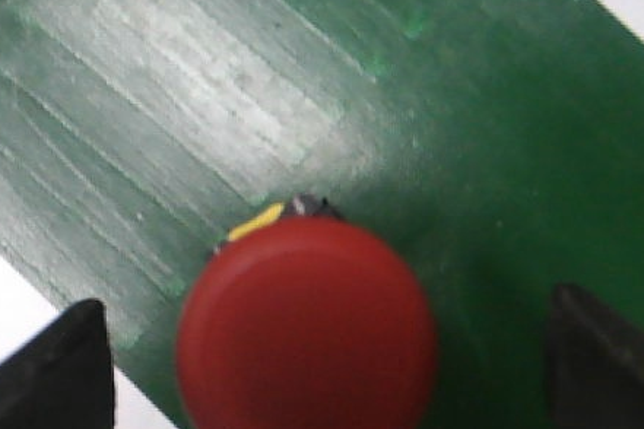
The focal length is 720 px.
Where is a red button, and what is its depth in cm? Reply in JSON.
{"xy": [307, 337], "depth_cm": 12.0}
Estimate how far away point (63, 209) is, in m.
0.178
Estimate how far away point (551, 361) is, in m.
0.113
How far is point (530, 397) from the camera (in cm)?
17.4
